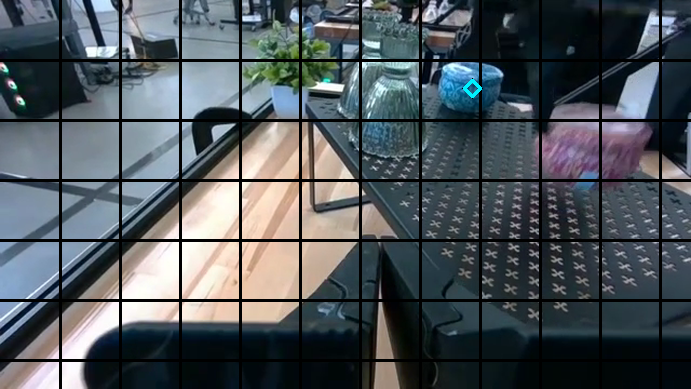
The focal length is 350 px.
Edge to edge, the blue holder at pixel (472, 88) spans six centimetres.
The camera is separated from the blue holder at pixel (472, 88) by thirty-five centimetres.
